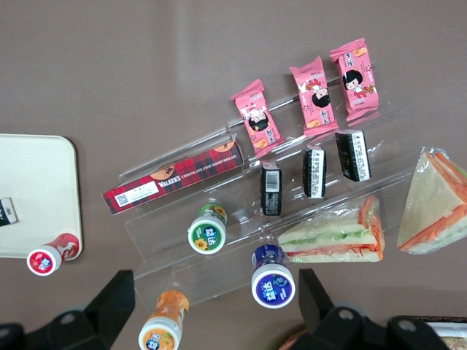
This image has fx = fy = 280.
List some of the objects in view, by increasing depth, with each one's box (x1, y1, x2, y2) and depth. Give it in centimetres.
1. wrapped sandwich: [278, 195, 385, 262]; 32.6 cm
2. wrapped sandwich: [397, 150, 467, 254]; 34.6 cm
3. orange bottle: [139, 290, 189, 350]; 38.2 cm
4. black small package: [335, 129, 371, 182]; 40.3 cm
5. black small package: [303, 144, 326, 198]; 40.8 cm
6. black small package: [260, 161, 282, 216]; 41.7 cm
7. red plaid box: [103, 141, 243, 214]; 45.3 cm
8. pink snack packet: [331, 38, 379, 121]; 45.3 cm
9. pink snack packet: [290, 56, 338, 136]; 46.1 cm
10. pink snack packet: [231, 79, 285, 158]; 48.3 cm
11. white tray: [0, 134, 82, 258]; 57.3 cm

